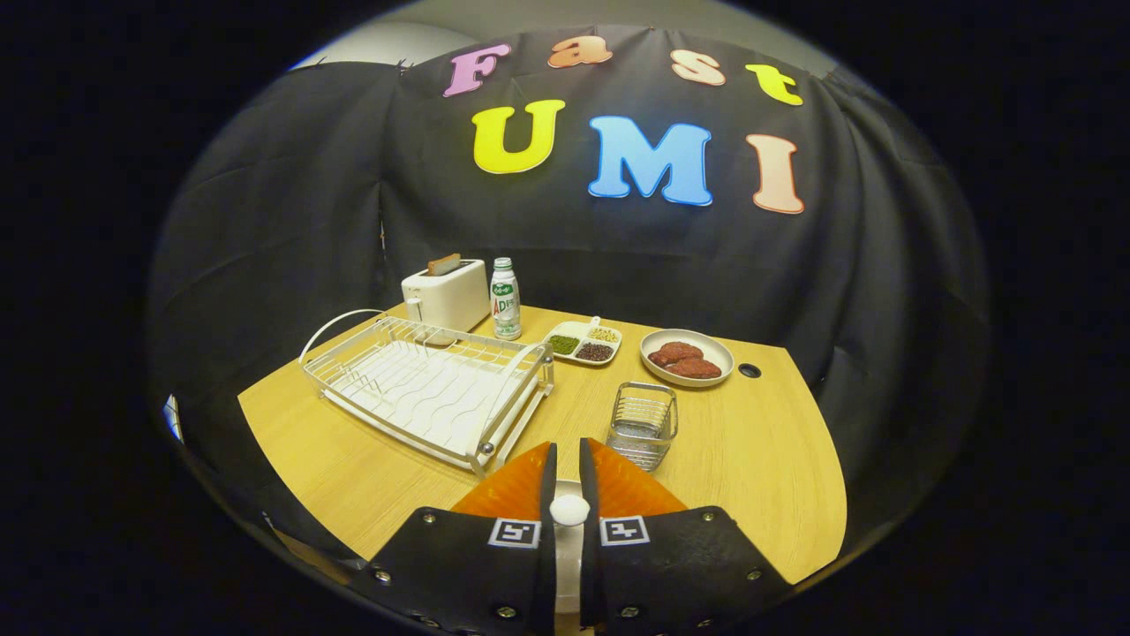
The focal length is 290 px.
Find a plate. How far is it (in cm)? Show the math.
Pixel: (575, 329)
Edge pixels: (551, 331), (619, 346)
Span in the image = √((619 − 551)² + (346 − 331)²) = 70 px
True span ≈ 15.2 cm
Depth = focal length × true span ÷ span in the image = 290 × 15.2 ÷ 70 = 63.0 cm
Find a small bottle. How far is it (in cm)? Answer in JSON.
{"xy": [504, 281], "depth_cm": 54.6}
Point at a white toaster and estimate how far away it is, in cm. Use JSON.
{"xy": [448, 297], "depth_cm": 52.9}
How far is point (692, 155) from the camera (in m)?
0.576
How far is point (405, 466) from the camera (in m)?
0.280
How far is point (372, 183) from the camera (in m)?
0.713
